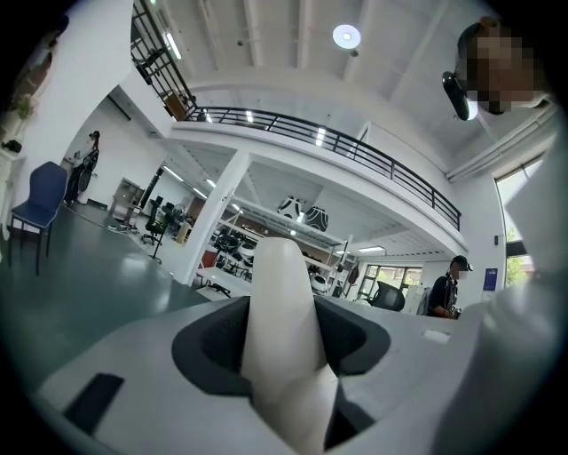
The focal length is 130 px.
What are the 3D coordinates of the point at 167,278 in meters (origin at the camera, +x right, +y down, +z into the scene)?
(-1.726, 0.753, 1.576)

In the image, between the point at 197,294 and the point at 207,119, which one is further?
the point at 207,119

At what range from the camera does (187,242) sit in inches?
69.42

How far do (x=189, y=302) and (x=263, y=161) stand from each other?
7.865ft

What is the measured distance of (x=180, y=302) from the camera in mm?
1285

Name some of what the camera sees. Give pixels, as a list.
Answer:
- handset [282, 339]

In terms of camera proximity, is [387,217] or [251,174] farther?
[251,174]

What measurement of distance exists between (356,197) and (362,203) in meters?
0.59

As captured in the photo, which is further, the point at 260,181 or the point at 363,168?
the point at 260,181

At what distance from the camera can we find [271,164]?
2.16 metres

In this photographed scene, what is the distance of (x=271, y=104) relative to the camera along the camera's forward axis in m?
4.37

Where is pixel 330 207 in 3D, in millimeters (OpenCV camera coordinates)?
(1169, -510, 3115)

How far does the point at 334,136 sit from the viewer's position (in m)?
2.42

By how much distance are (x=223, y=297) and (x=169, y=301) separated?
4.166 ft

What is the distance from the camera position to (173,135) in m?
2.29

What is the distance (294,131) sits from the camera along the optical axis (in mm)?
2351

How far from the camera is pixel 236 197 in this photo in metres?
1.99

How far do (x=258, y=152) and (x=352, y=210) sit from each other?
2.28 meters
